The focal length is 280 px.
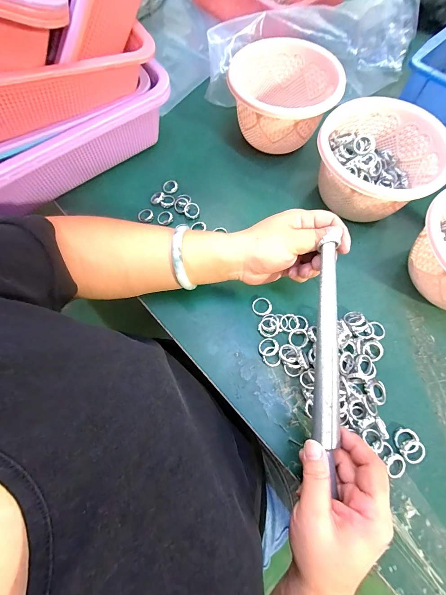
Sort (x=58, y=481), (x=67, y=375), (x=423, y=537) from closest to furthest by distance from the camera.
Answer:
1. (x=58, y=481)
2. (x=67, y=375)
3. (x=423, y=537)

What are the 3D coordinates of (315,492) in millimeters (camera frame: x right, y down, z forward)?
(71, 149, 212)

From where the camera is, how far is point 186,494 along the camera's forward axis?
174mm

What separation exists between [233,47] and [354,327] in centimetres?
43.1

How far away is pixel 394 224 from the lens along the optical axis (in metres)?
0.380

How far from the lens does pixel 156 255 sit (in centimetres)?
27.7

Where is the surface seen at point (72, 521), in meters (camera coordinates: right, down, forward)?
(-0.072, 0.107, 0.133)

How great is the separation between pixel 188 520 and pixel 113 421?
0.074 metres

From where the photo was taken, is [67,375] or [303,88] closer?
[67,375]

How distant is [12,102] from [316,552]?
0.465 m

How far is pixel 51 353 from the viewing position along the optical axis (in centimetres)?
16.6

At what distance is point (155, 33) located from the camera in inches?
21.44

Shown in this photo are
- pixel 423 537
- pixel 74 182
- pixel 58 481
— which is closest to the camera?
pixel 58 481

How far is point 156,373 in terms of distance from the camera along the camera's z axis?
8.34 inches

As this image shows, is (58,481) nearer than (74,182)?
Yes

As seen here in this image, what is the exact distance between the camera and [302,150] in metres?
0.421

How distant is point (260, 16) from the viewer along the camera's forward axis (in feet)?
1.298

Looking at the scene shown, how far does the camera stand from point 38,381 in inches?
6.01

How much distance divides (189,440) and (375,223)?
14.07 inches

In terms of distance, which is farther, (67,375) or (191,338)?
(191,338)

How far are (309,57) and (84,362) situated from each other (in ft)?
1.598

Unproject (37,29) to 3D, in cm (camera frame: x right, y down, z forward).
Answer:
(-15.2, -21.9, 22.6)
